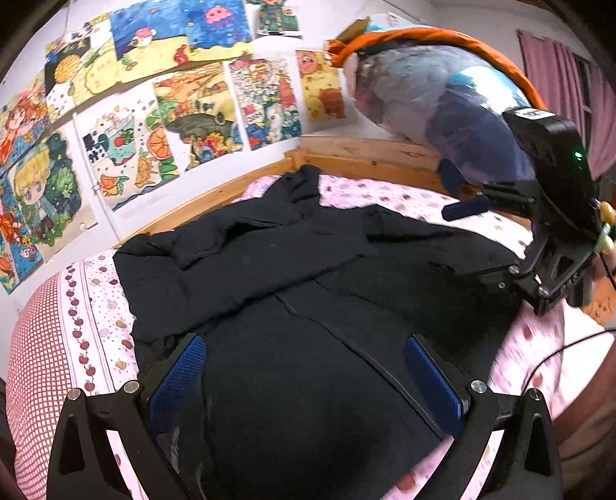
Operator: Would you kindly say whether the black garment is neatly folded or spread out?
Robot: Spread out
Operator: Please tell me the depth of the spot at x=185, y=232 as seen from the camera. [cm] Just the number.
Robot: 40.2
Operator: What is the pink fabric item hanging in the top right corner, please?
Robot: A curtain
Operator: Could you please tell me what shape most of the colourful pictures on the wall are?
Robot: Most of them are rectangular.
